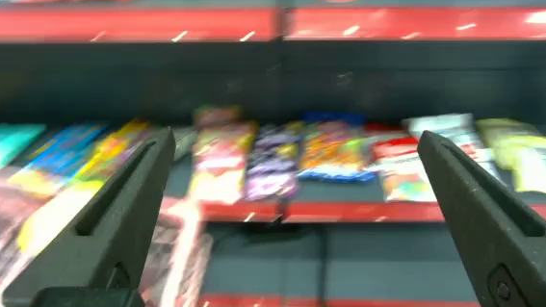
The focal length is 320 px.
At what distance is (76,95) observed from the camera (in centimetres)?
86.3

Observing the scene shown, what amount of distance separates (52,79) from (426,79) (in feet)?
3.248

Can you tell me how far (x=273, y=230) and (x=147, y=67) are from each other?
643 mm

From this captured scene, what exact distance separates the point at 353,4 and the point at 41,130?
2.985 ft

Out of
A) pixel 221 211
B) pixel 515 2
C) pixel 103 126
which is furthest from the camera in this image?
pixel 103 126

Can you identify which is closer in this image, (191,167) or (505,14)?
(505,14)

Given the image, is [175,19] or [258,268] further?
[258,268]

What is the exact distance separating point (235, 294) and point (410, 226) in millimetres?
653

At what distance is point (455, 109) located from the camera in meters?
0.886

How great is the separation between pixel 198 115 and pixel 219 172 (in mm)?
247

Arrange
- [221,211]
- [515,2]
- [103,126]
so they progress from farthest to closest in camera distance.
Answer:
[103,126], [221,211], [515,2]

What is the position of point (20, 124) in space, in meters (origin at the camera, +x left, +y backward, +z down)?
(0.727, -0.899, -0.083)

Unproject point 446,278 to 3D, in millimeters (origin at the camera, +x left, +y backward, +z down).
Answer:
(-553, -990, 400)

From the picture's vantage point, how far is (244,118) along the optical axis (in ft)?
3.002

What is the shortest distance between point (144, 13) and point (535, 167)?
0.894m

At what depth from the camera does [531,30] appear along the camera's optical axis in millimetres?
414

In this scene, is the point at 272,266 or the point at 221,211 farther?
the point at 272,266

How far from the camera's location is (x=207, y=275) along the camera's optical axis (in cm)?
98.3

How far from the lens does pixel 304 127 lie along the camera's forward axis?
2.728 ft

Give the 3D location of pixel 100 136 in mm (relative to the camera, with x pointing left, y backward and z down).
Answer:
(477, -864, -48)

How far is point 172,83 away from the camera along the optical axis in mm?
835

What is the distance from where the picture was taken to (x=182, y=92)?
856 millimetres

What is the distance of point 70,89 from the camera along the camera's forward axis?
2.784 ft
